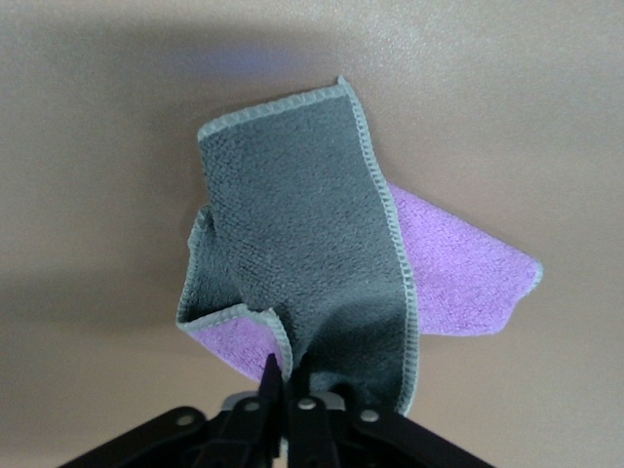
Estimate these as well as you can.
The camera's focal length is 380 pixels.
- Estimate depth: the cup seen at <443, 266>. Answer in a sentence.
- I can't see the cup here.
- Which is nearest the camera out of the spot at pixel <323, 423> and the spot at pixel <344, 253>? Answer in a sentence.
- The spot at pixel <323, 423> is in front.
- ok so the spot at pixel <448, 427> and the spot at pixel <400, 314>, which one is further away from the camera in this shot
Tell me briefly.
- The spot at pixel <448, 427>, I'd say.
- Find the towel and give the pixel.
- <303, 235>
